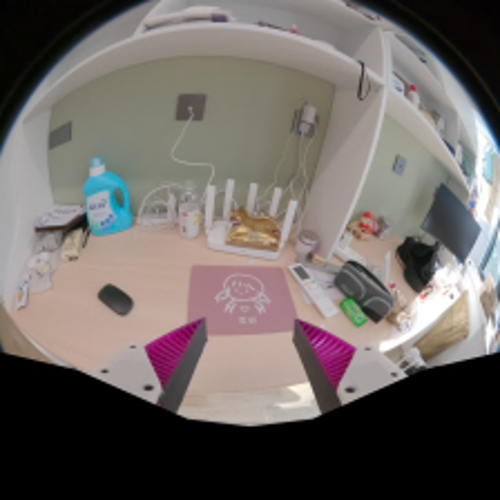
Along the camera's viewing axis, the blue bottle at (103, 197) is 477 mm out.
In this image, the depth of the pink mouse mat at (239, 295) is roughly 476 mm.
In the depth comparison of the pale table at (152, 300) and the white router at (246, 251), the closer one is the pale table.
